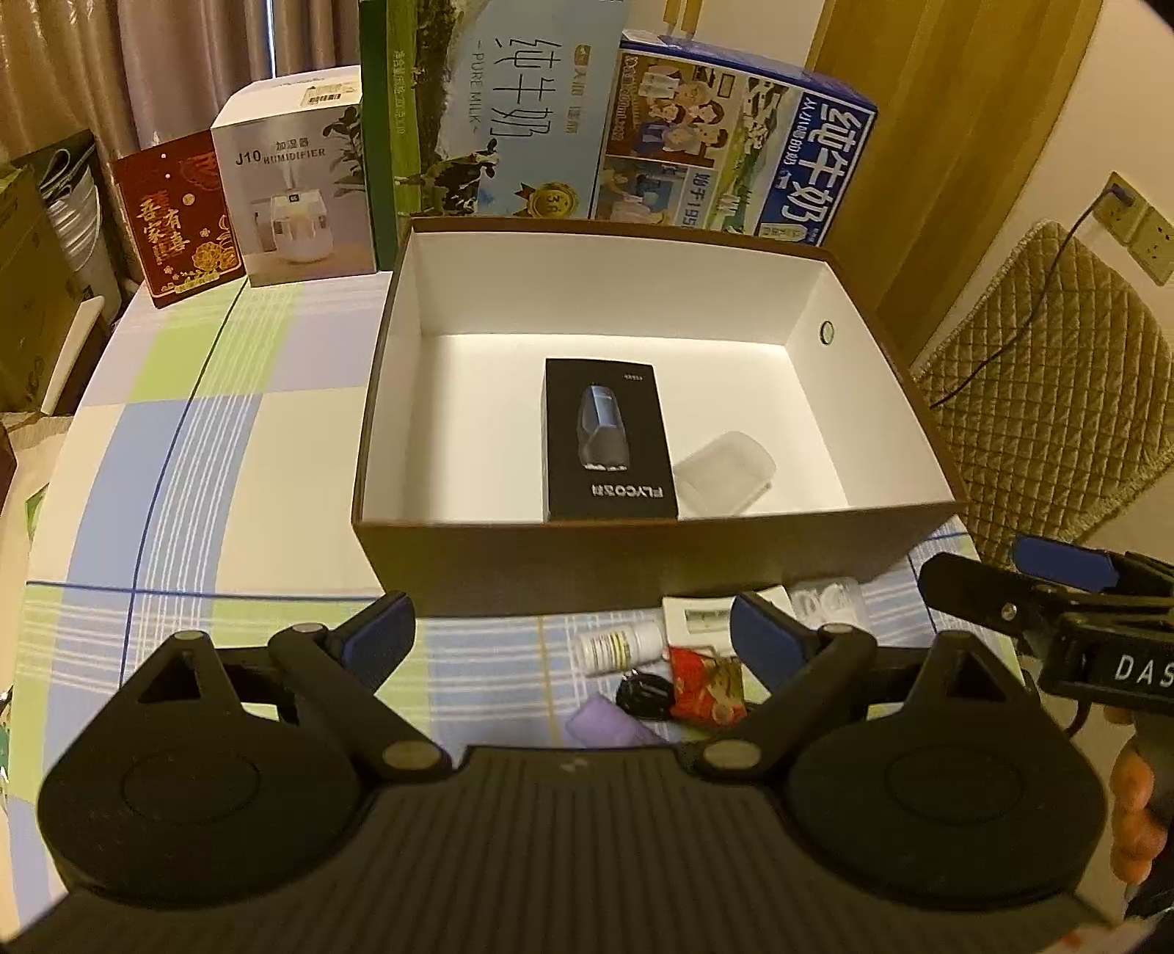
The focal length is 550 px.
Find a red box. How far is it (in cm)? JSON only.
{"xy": [180, 221], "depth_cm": 37.6}
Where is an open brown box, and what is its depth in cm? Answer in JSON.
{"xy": [514, 566], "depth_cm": 25.9}
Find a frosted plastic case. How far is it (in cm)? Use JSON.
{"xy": [723, 470], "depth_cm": 38.4}
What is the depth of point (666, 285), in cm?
42.3
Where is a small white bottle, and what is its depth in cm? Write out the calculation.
Location: (617, 650)
Edge pixels: (573, 658), (667, 640)
Size in pixels = √((667 − 573)² + (658 − 640)²) = 96 px
Real size ≈ 5.5 cm
Depth = focal length × real size / size in pixels = 550 × 5.5 / 96 = 31.5 cm
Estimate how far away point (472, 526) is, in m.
0.22
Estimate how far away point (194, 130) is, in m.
0.95
